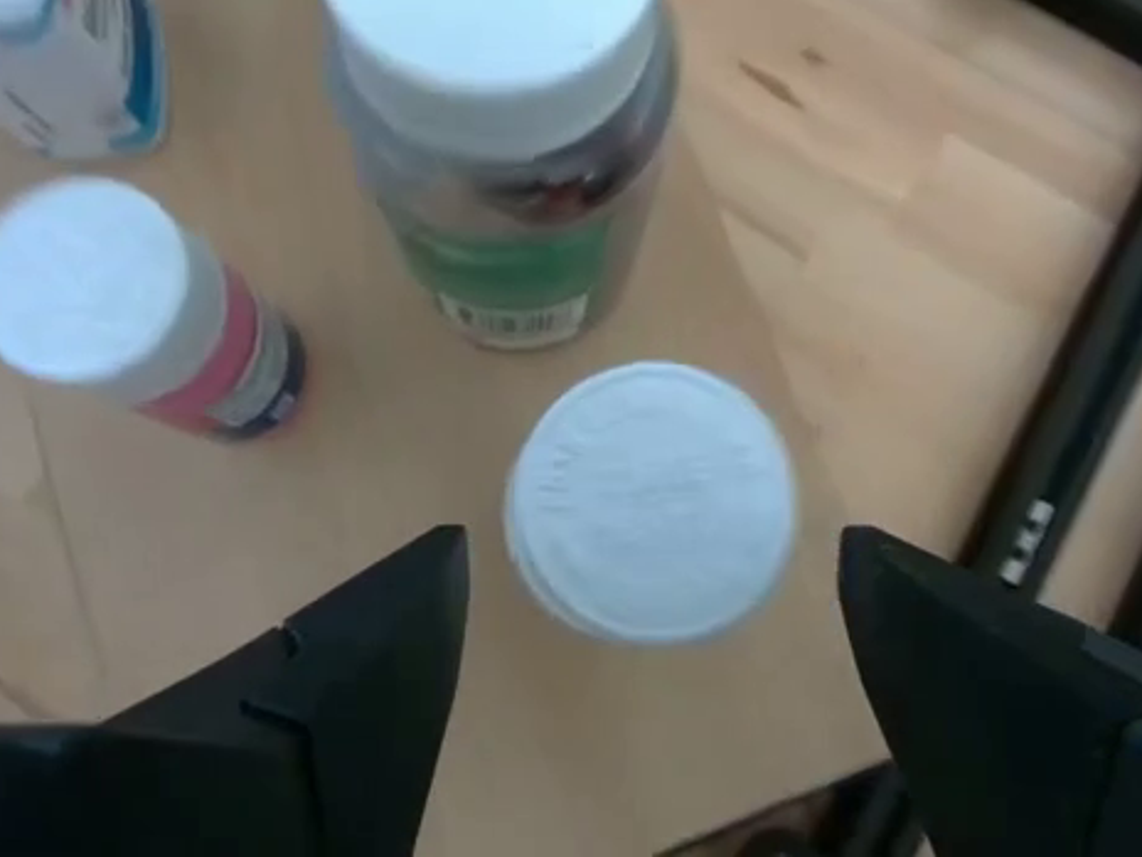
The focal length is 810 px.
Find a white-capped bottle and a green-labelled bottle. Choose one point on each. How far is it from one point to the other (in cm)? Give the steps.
White-capped bottle: pixel (648, 498), depth ≈ 11.6 cm
Green-labelled bottle: pixel (500, 144), depth ≈ 11.8 cm
Gap in the image plane ≈ 5.6 cm
Depth gap = 11.8 - 11.6 = 0.2 cm
Straight-line distance = √(gap in the image plane² + depth gap²) = √(5.6² + 0.2²) = 5.6 cm
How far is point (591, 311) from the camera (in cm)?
20.4
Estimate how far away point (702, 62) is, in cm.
28.8
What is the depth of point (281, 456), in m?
0.21
